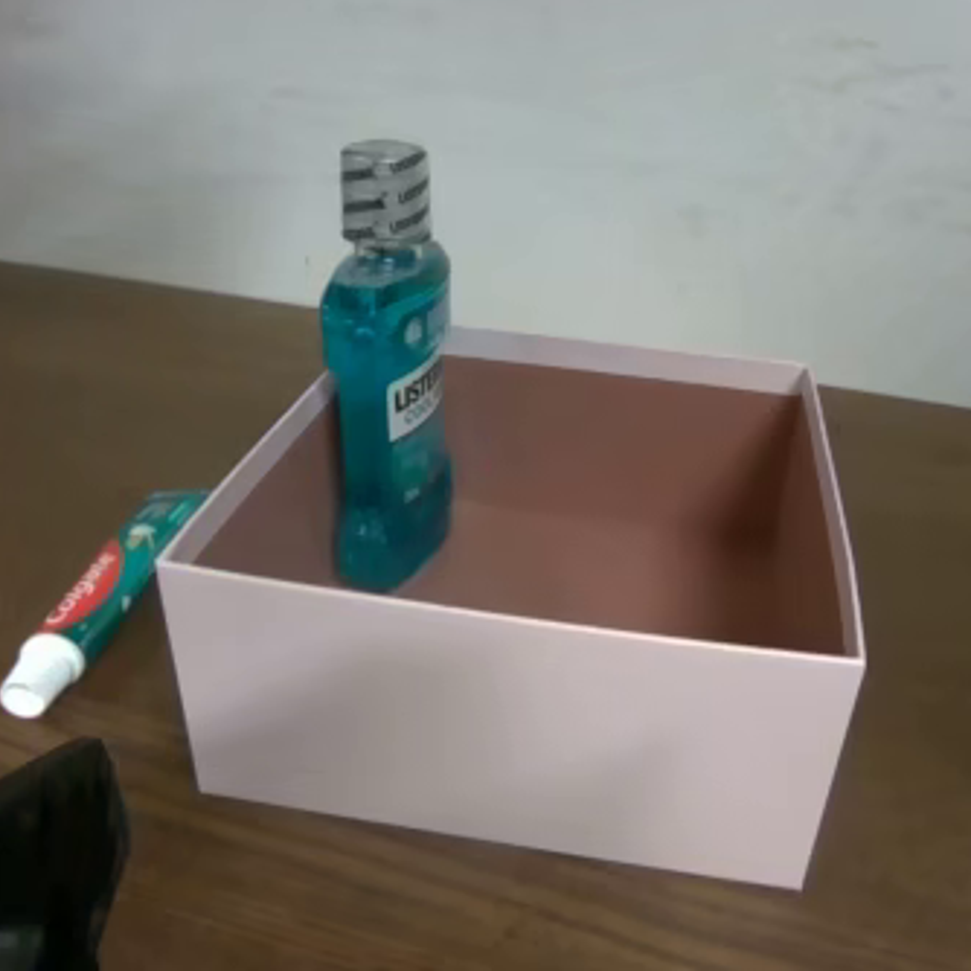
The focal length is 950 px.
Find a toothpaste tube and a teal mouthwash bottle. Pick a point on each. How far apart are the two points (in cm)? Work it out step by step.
Toothpaste tube: pixel (77, 632), depth ≈ 33.8 cm
Teal mouthwash bottle: pixel (388, 292), depth ≈ 33.3 cm
Offset in the image plane ≈ 16.6 cm
Depth offset = 33.8 - 33.3 = 0.5 cm
Total distance = √(offset in the image plane² + depth offset²) = √(16.6² + 0.5²) = 16.6 cm
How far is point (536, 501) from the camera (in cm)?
44.3
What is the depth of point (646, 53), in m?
0.552
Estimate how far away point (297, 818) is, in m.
0.294
